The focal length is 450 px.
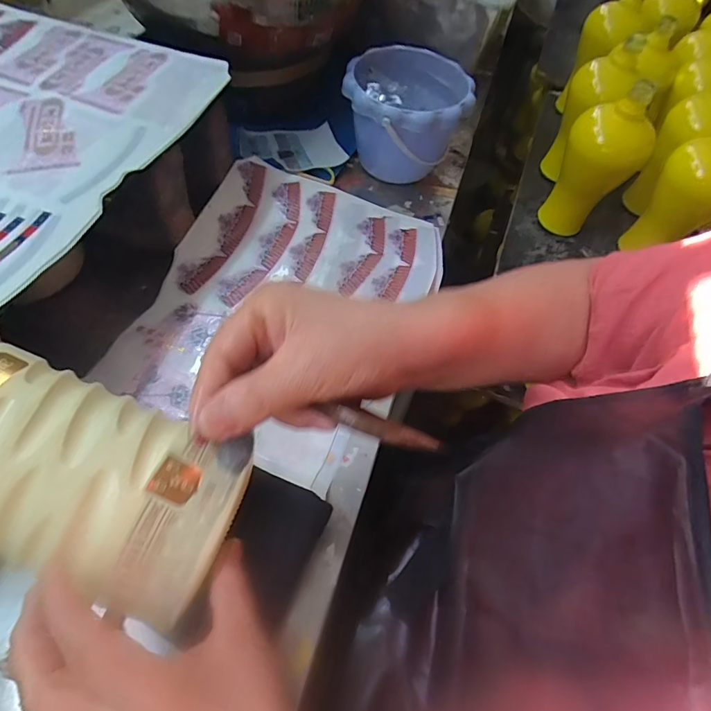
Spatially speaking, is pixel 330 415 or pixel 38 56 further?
pixel 38 56

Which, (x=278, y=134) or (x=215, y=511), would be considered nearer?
(x=215, y=511)

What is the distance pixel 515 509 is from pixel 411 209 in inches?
17.73

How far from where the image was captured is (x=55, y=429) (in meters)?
0.240

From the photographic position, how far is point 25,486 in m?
0.228

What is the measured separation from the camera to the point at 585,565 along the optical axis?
19.8cm

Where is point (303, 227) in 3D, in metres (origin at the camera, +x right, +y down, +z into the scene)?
(-0.063, -0.157, 0.551)

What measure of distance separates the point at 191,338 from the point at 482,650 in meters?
0.362

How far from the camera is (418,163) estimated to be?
570mm

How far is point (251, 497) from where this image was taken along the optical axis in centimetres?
33.9

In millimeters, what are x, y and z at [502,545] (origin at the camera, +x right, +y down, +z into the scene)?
(77, 100, 236)

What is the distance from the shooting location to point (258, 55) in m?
0.516

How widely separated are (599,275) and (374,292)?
240 millimetres

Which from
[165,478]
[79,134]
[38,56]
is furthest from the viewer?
[38,56]

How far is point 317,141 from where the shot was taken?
2.058 ft

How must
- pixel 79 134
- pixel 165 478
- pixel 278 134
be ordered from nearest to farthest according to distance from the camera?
pixel 165 478 < pixel 79 134 < pixel 278 134

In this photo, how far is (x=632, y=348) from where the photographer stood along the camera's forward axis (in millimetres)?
290

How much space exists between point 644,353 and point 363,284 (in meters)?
0.302

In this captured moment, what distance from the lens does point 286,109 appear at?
2.046 ft

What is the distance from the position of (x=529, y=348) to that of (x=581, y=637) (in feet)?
0.573

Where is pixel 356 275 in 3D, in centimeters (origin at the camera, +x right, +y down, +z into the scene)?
(0.1, -9.3, 52.2)

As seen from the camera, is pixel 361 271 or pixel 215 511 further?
pixel 361 271

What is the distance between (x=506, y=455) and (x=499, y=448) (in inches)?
0.42
